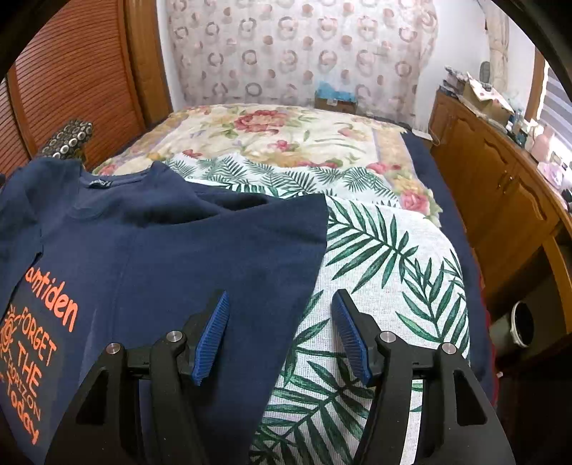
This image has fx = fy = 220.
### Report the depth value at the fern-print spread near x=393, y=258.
Maybe 14.3 cm.

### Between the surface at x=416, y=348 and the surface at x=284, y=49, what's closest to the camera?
Should be the surface at x=416, y=348.

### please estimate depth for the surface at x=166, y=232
It's roughly 15.5 cm from the lens.

